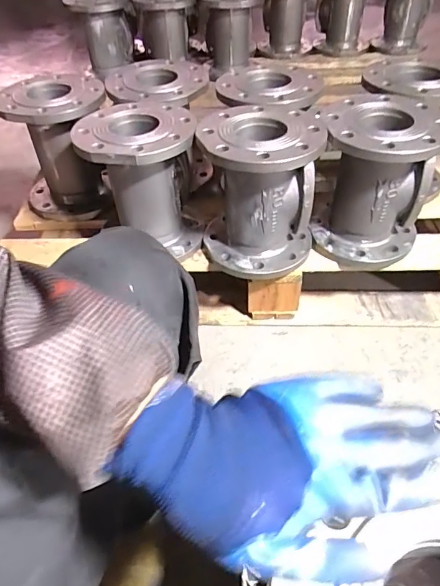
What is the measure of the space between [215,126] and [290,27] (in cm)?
100.7

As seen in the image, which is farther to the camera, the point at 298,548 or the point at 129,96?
the point at 129,96

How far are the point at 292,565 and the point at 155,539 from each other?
0.483 meters

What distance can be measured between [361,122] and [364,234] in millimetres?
181

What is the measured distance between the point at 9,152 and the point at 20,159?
9.6 centimetres

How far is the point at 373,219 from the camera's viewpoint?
716 millimetres

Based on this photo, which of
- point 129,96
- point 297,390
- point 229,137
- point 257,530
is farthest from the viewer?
point 129,96

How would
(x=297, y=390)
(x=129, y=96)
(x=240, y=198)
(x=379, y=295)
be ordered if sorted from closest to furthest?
(x=297, y=390) → (x=240, y=198) → (x=129, y=96) → (x=379, y=295)

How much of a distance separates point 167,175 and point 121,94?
20.7 cm

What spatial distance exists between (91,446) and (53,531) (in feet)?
0.520

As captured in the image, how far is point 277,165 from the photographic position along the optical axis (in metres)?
0.581

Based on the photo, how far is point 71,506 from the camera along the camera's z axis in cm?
32.9

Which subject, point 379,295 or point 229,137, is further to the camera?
point 379,295

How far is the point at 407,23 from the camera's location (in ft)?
4.534

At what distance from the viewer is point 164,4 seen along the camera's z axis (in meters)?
1.202

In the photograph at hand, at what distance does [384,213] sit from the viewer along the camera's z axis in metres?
0.716

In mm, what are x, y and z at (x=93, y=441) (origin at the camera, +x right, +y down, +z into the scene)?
(-63, 74, 215)

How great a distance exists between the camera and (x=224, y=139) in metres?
0.629

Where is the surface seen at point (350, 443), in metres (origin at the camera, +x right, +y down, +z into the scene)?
(0.078, 0.090, 0.259)

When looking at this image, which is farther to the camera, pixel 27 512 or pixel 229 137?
pixel 229 137

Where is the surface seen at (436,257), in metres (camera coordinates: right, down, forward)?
(0.387, -0.064, 0.776)

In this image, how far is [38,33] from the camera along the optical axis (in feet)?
6.773

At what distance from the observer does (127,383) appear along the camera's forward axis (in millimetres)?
223
